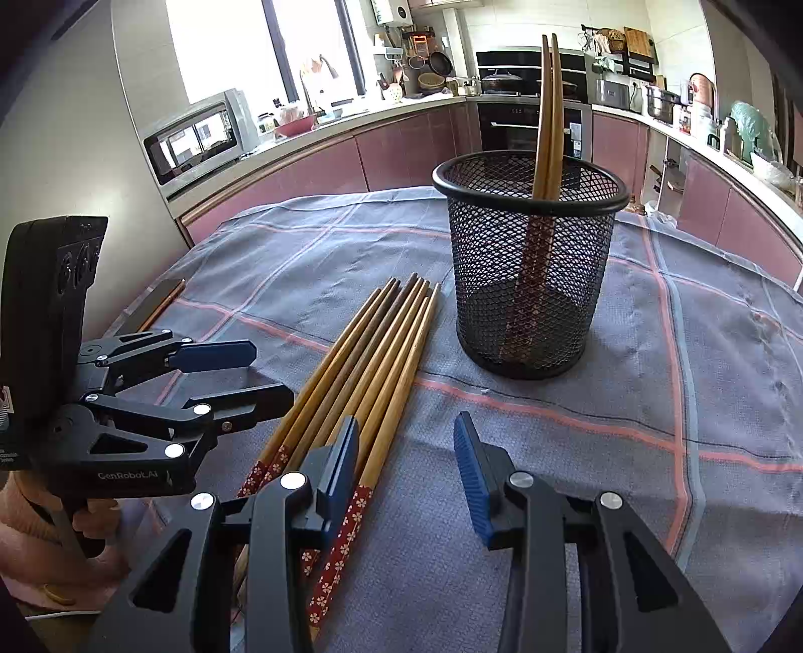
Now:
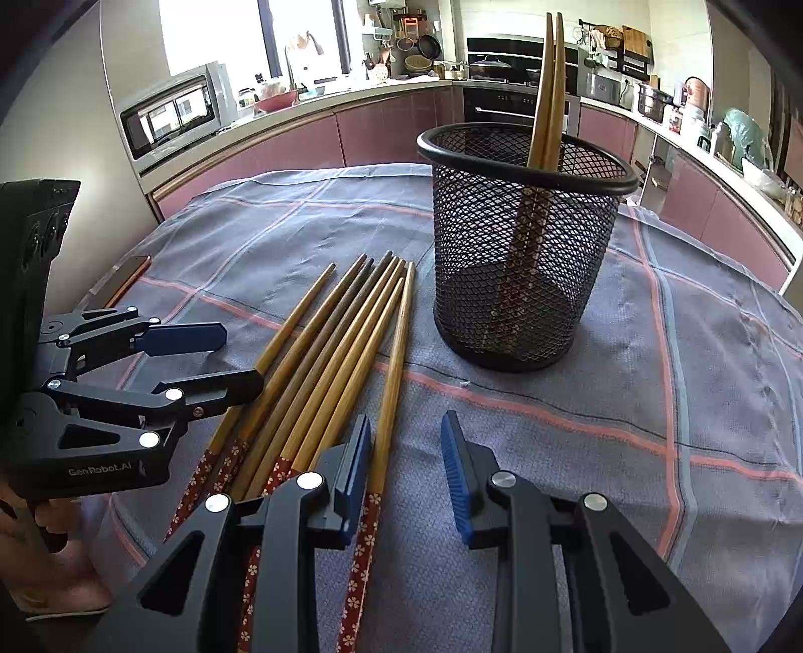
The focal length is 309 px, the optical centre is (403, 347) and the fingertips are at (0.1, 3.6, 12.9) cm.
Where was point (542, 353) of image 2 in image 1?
[554, 361]
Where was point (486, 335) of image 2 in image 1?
[502, 347]
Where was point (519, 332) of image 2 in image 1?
[532, 342]
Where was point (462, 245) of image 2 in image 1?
[477, 267]
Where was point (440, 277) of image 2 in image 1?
[460, 295]
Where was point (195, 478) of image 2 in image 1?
[246, 488]
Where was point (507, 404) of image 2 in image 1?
[523, 408]
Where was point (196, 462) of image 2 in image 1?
[248, 473]
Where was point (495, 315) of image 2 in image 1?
[509, 328]
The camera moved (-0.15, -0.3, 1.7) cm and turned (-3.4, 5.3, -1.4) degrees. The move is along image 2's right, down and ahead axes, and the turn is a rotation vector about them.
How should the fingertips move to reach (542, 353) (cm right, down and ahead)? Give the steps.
Match in image 1: (554, 361)
Lens distortion: too large to triangulate
Depth ≈ 13.7 cm
Right of the camera ≈ 6.6 cm
Down from the camera ≈ 0.3 cm
From the fingertips = (right, down, depth) − fingertips = (6.6, 0.3, 13.7) − (0.1, 3.6, 12.9) = (6.5, -3.3, 0.8) cm
Is that point where the fingertips would close? no
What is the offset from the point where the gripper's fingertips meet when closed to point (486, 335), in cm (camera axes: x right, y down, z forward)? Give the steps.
Match in image 1: (502, 347)
Lens distortion: too large to triangulate
Depth ≈ 13.6 cm
Right of the camera = (x − centre x) × depth / focal length = (486 − 403) × 13.6 / 309 = 3.7 cm
Down from the camera = (y − centre y) × depth / focal length = (335 − 347) × 13.6 / 309 = -0.5 cm
From the fingertips = (right, down, depth) − fingertips = (3.7, -0.5, 13.6) − (0.1, 3.6, 12.9) = (3.6, -4.1, 0.7) cm
Is that point where the fingertips would close? no
